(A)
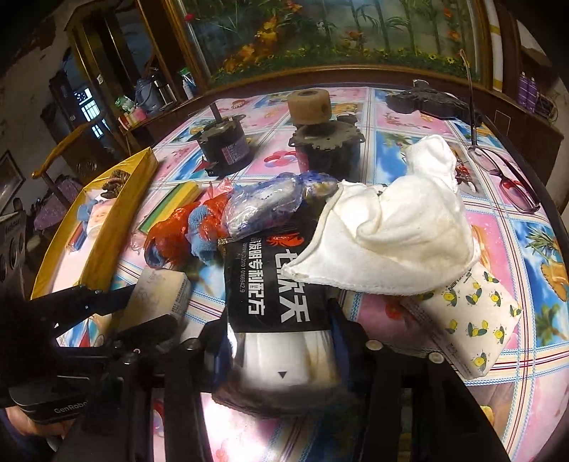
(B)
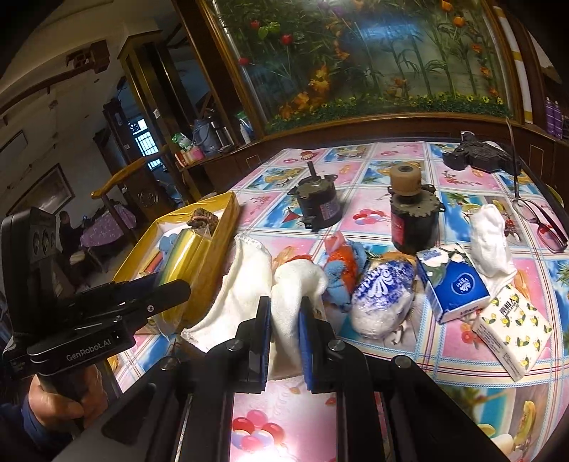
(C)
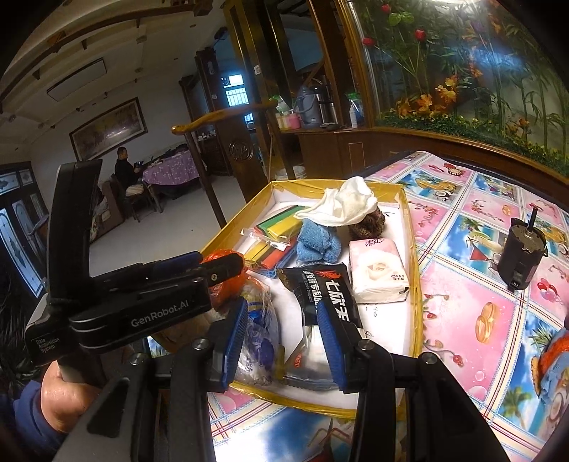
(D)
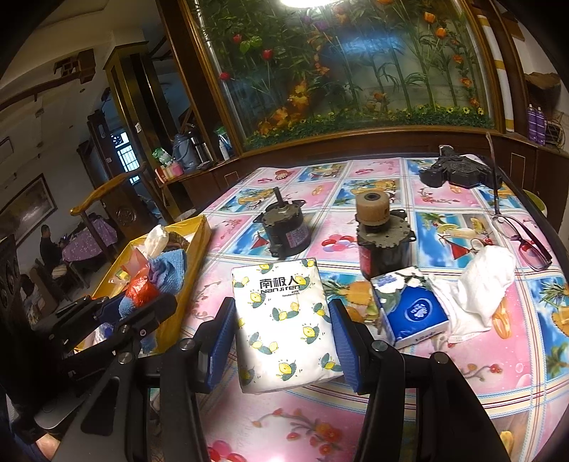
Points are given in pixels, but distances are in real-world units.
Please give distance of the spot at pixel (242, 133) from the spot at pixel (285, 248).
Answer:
about 58.8 inches
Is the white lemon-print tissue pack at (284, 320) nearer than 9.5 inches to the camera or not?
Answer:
yep
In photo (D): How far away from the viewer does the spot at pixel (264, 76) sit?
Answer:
about 44.6 inches
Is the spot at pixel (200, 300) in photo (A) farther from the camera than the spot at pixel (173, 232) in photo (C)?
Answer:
nope
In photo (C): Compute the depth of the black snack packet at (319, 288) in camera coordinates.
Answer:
about 7.0 inches
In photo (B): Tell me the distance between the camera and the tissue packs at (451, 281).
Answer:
about 5.6 inches
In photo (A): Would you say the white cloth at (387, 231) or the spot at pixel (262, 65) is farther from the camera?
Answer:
the spot at pixel (262, 65)
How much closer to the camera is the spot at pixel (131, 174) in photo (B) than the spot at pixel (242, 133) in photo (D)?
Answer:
26.4 inches
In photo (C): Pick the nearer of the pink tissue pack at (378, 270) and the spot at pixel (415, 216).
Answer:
the pink tissue pack at (378, 270)
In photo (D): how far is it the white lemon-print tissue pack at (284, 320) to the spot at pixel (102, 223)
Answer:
about 157.2 inches
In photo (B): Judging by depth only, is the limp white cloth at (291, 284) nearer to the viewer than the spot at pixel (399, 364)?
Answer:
nope
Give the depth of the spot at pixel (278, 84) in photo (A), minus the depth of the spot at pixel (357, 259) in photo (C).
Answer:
32.3 inches
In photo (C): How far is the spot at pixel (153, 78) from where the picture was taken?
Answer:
about 122.7 inches
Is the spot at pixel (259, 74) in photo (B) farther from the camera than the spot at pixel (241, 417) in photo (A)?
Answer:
yep
